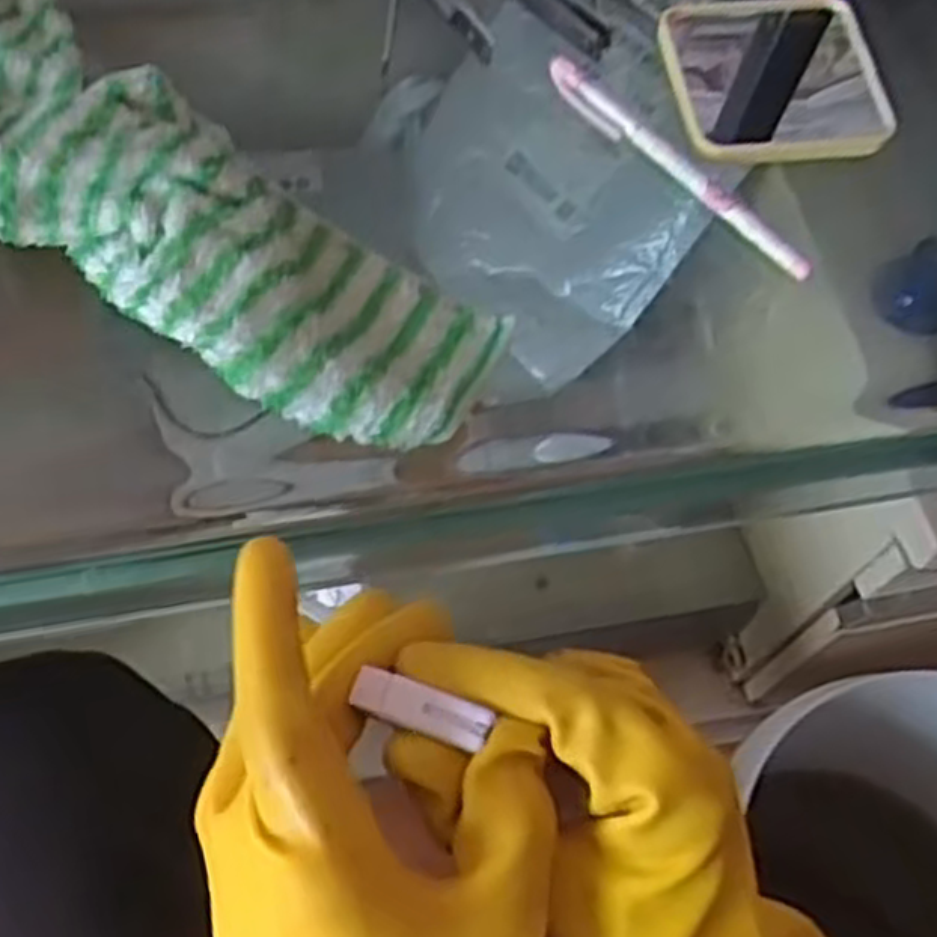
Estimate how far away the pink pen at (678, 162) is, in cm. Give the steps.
Edges: (550, 65), (807, 279)
True size across the view: about 14.0 cm
Size in pixels = sqrt((807 - 550)^2 + (279 - 65)^2) = 334 px
Focal length: about 1100 px
Depth = focal length * true size / size in pixels = 1100 * 14.0 / 334 = 46.1 cm
